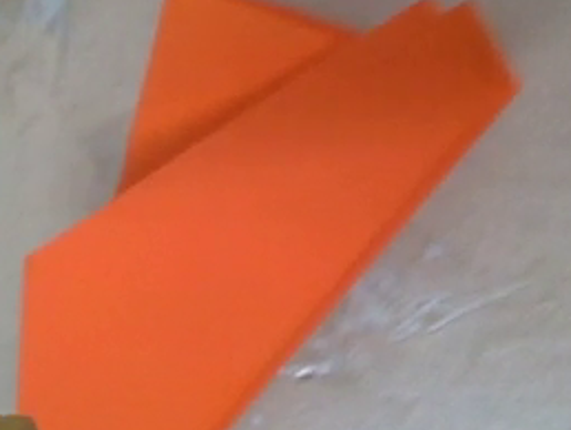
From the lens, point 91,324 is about 7.4 inches away.
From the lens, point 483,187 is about 6.9 inches away.
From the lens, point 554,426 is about 7.0 inches away.
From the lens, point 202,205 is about 6.8 inches away.
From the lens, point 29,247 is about 9.0 inches away.
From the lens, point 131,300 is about 7.3 inches away.
